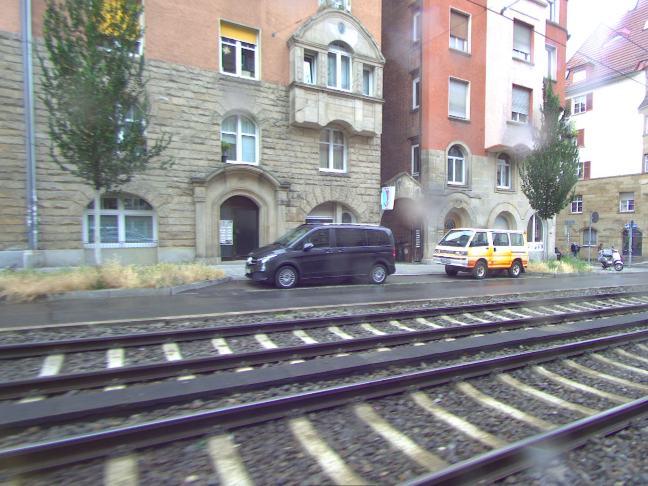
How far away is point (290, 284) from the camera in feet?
38.4

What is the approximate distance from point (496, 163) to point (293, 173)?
14938 mm

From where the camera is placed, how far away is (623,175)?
3511 cm

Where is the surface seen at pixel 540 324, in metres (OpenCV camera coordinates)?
(3.73, 1.34, 6.62)

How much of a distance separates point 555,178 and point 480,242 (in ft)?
21.7

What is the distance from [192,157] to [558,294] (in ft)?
41.8

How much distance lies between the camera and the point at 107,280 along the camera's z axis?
985 centimetres

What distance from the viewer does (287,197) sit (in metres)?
16.6

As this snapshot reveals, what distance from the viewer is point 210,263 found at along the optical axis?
1239cm

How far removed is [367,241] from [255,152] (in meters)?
6.37

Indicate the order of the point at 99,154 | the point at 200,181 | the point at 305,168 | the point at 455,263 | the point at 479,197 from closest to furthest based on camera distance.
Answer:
the point at 99,154 < the point at 200,181 < the point at 455,263 < the point at 305,168 < the point at 479,197

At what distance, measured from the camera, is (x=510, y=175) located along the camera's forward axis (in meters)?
23.1

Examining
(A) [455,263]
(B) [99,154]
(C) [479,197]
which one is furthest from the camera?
(C) [479,197]

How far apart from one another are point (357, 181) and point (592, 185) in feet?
104

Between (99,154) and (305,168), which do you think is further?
(305,168)

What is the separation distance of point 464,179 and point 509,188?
12.0 feet

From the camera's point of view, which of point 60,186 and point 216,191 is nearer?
point 60,186

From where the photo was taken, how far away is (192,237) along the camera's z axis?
1500 cm

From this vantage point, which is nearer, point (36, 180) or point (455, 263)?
point (36, 180)

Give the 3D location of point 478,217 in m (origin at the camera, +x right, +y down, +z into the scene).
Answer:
(8.73, -1.37, 21.90)

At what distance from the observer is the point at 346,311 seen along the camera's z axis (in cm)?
770

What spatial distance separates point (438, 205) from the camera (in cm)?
2043

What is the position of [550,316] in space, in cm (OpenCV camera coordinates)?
(450, 140, 762)
